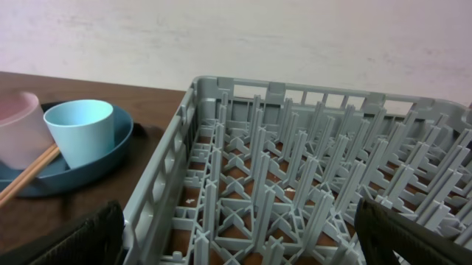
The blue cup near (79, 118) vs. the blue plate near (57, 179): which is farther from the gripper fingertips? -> the blue cup
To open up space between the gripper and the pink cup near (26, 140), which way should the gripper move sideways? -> right
